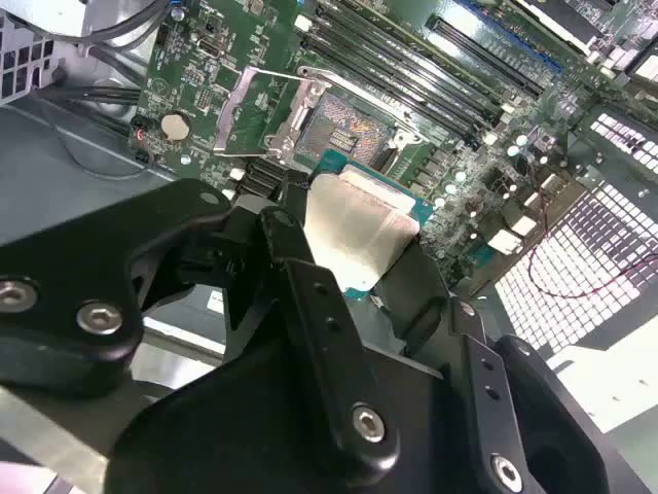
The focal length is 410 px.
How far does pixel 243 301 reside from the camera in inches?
4.12

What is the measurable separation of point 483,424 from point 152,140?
1.008 feet

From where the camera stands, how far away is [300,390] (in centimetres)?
6.9

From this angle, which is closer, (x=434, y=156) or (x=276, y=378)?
(x=276, y=378)

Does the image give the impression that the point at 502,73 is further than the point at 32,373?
Yes

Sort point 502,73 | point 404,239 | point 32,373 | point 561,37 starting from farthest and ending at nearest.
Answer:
point 502,73 > point 561,37 > point 404,239 > point 32,373

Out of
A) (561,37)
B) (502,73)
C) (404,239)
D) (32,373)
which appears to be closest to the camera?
(32,373)

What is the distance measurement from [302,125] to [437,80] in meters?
0.098

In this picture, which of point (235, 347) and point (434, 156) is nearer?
point (235, 347)

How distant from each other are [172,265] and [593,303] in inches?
9.97

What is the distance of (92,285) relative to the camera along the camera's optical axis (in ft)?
0.207

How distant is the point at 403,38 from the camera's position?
0.258 metres

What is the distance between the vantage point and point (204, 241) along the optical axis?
0.099 metres

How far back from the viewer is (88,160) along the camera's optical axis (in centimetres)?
29.0

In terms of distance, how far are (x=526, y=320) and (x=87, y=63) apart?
36.8 centimetres

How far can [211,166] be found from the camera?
0.320m

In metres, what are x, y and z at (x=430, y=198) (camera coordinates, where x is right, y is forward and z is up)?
(0.084, 0.333, 0.038)

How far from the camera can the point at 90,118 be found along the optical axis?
0.315 meters

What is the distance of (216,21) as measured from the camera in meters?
0.261

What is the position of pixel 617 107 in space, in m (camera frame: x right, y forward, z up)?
(0.189, 0.262, 0.089)

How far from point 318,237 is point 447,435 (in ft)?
0.272

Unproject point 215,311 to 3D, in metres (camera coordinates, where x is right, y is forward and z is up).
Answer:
(-0.068, 0.249, -0.040)

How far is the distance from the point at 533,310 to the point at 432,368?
0.223 meters
